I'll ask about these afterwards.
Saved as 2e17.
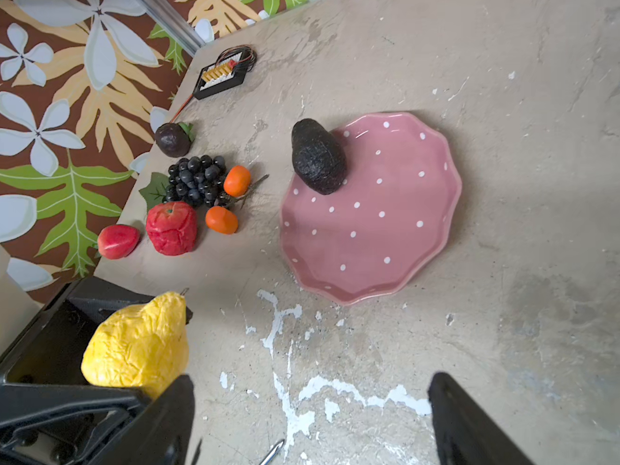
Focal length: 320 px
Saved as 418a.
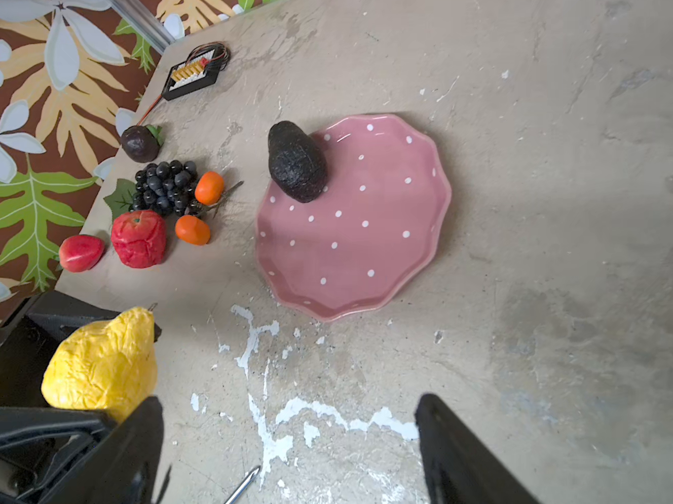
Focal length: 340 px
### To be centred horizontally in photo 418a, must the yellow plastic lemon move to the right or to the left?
right

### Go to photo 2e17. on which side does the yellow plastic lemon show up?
left

